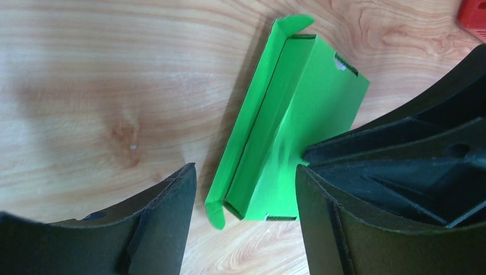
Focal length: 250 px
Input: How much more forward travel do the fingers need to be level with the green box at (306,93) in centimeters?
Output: 4.4 centimeters
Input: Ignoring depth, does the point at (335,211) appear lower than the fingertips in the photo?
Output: yes
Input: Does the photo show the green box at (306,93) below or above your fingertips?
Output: above
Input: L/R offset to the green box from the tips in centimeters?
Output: right 3.9 centimeters
